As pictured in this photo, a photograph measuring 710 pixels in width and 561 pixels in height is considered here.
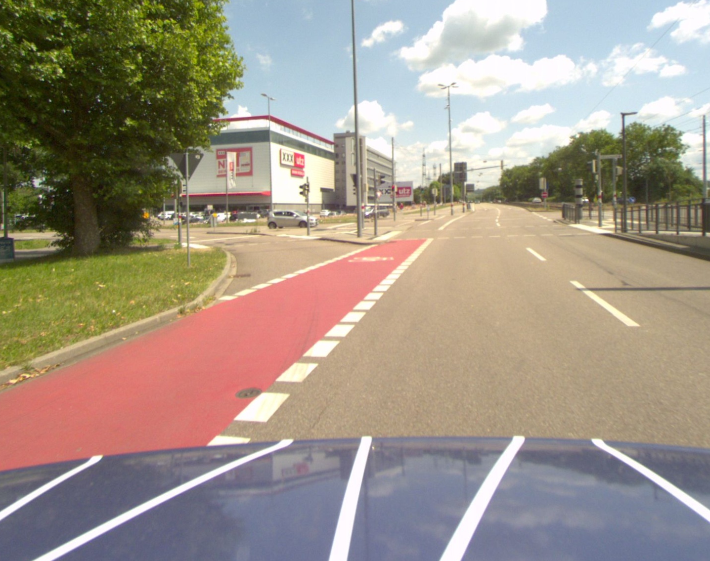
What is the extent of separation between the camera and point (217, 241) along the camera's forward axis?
26.3m

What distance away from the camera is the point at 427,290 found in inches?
336

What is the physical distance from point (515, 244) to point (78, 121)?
1567 centimetres

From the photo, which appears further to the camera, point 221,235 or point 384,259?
point 221,235

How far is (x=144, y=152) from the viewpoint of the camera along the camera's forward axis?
1469 cm

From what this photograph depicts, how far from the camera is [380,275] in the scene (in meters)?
10.7

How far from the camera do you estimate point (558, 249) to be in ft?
46.1

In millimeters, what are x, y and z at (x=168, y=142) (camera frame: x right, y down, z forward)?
(-6248, -4615, 14696)

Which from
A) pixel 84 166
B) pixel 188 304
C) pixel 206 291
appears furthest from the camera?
pixel 84 166

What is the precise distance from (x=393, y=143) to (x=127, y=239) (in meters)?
57.8

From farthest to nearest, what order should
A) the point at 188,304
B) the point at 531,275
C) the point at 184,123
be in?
the point at 184,123 > the point at 531,275 > the point at 188,304

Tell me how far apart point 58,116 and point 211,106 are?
6806 millimetres

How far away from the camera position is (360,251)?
54.7 feet

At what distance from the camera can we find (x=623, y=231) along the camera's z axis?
16.6m

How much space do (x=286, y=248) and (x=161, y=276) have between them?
9657mm

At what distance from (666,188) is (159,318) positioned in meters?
84.7

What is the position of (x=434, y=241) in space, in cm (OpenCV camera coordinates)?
(335, -166, 1870)

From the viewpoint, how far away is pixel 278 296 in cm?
876

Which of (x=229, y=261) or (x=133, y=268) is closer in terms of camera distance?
(x=133, y=268)

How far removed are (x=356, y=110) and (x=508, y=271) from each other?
544 inches

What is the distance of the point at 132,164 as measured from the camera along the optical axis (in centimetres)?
1529

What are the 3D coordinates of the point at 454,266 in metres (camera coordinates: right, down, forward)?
(2.56, -0.41, 11.61)

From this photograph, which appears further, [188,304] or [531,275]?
[531,275]
